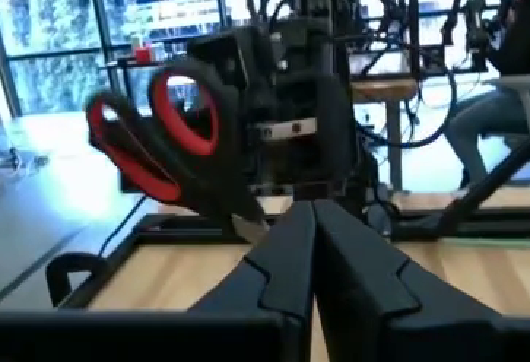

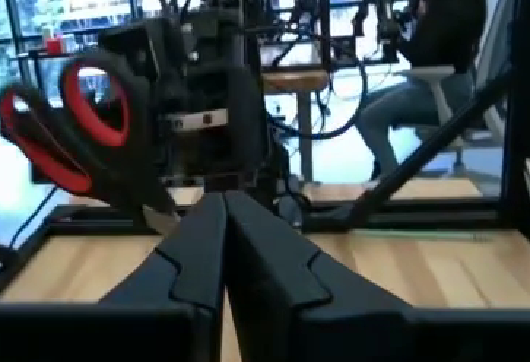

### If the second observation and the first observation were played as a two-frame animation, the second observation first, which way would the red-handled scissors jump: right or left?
right

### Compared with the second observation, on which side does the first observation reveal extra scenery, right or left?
left

